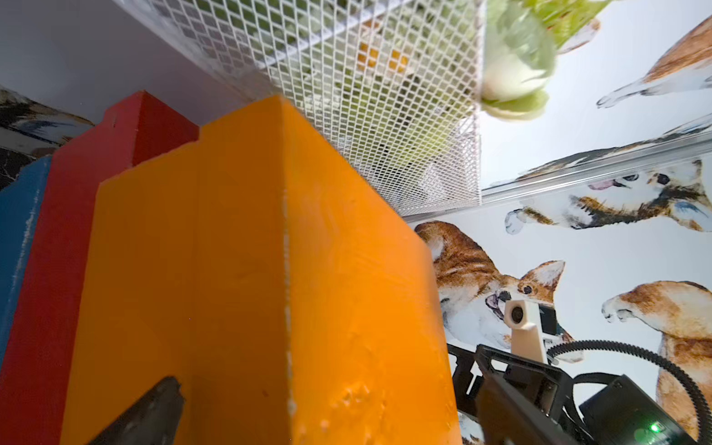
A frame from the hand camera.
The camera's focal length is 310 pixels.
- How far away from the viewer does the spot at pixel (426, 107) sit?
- Depth: 16.7 cm.
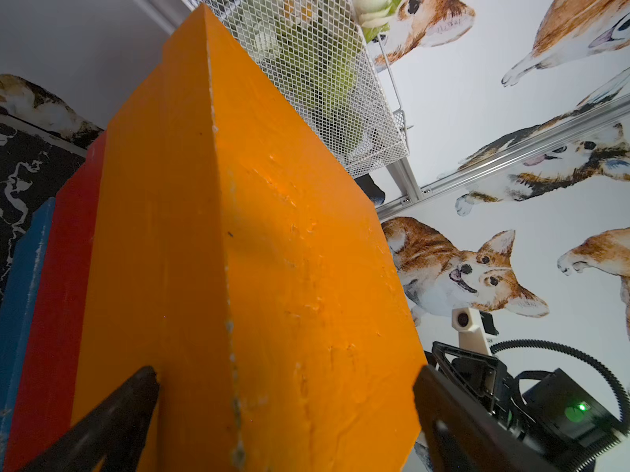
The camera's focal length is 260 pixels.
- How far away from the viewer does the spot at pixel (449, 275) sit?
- Depth: 78.3 cm.
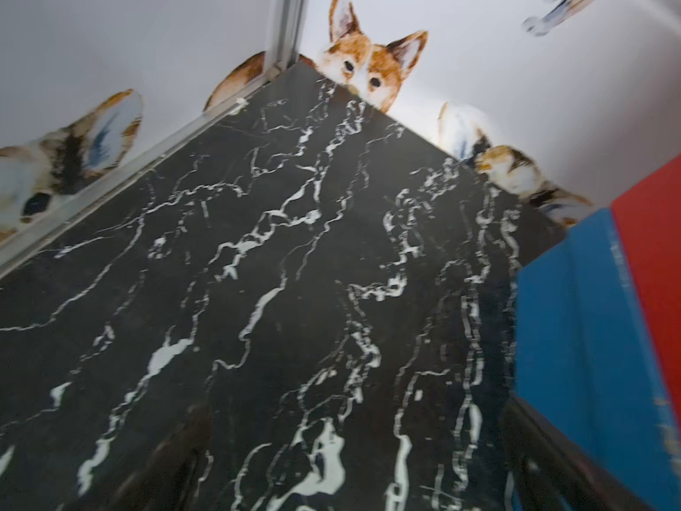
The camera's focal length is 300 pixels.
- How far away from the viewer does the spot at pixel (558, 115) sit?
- Depth: 39.9 cm.
